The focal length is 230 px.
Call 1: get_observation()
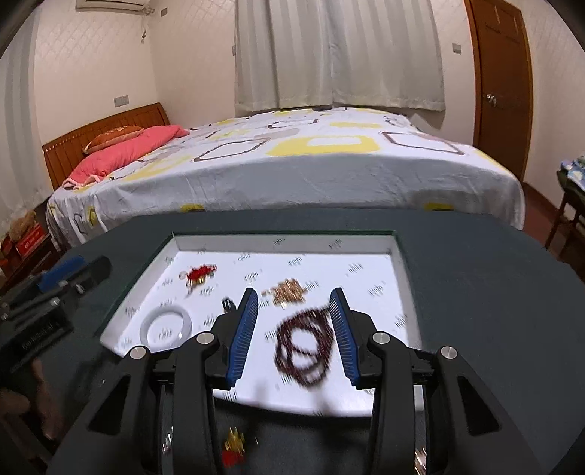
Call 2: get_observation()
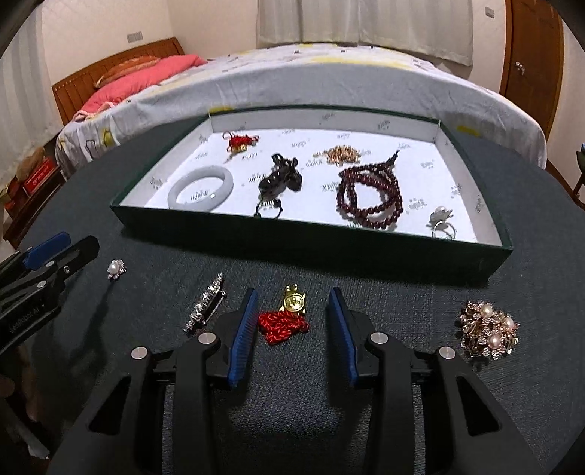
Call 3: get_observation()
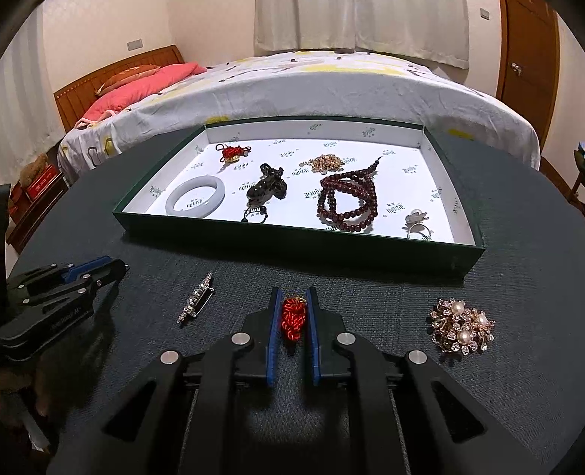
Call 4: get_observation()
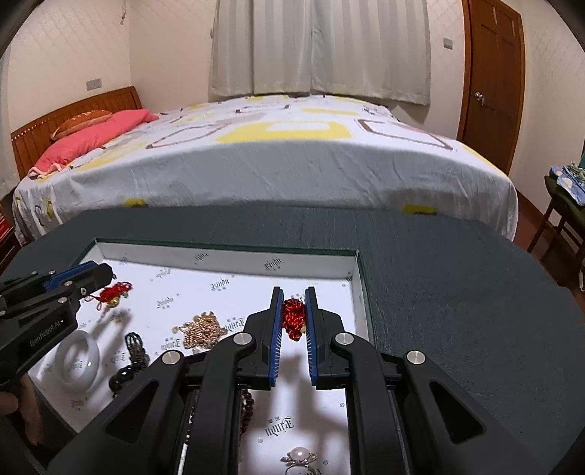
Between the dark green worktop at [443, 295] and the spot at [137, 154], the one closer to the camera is the dark green worktop at [443, 295].
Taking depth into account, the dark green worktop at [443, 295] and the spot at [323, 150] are 268 mm apart.
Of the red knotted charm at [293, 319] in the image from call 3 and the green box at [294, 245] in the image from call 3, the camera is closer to the red knotted charm.
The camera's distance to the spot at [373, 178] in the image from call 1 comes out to 424 mm.
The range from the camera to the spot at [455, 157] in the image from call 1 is 403 mm.
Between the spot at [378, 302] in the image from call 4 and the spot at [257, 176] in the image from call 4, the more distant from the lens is the spot at [257, 176] in the image from call 4.
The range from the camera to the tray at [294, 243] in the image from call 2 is 140 mm.
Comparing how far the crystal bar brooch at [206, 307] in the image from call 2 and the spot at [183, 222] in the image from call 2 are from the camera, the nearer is the crystal bar brooch at [206, 307] in the image from call 2.
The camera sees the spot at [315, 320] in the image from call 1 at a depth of 214 mm.
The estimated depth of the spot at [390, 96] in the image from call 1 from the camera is 1347 mm.
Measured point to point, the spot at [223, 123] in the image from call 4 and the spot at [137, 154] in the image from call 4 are 270 mm apart.
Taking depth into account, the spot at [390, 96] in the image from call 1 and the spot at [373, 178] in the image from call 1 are 1412 mm apart.
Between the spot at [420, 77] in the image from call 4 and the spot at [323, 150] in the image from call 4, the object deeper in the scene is the spot at [420, 77] in the image from call 4.
